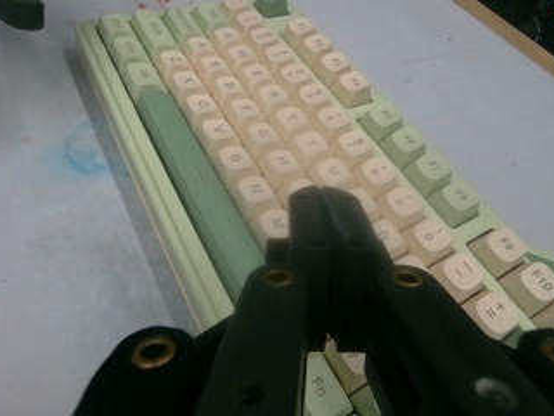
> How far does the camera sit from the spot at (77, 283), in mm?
152
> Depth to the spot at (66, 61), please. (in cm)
22.9
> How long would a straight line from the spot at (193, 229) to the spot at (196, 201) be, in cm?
1.1
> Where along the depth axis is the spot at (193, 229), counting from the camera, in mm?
152
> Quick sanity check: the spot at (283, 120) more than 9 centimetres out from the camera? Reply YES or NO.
YES
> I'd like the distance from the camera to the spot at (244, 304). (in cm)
6.6
